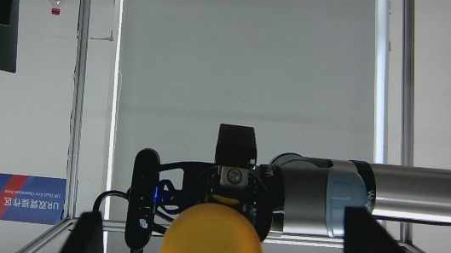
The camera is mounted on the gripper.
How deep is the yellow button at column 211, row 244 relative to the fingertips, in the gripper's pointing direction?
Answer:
Close to 1.6cm.
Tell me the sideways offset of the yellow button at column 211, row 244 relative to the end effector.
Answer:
Should be 0.3cm left.
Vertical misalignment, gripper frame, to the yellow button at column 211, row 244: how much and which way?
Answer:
Offset is 1.9cm down.
